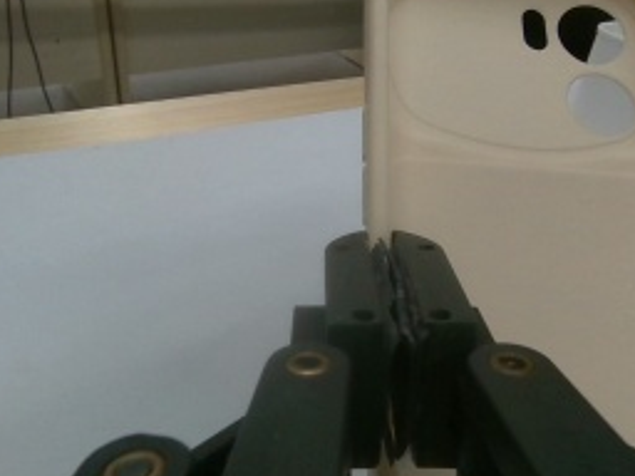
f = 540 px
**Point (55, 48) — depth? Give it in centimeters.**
Around 131.4 centimeters.

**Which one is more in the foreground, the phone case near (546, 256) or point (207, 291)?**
The phone case near (546, 256), it seems.

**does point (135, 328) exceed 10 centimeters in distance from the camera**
Yes

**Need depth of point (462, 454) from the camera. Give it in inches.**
Roughly 2.6 inches.

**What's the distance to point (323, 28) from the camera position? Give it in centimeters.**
Maybe 170.1 centimeters.

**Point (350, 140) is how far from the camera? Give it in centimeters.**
That's 41.2 centimeters.

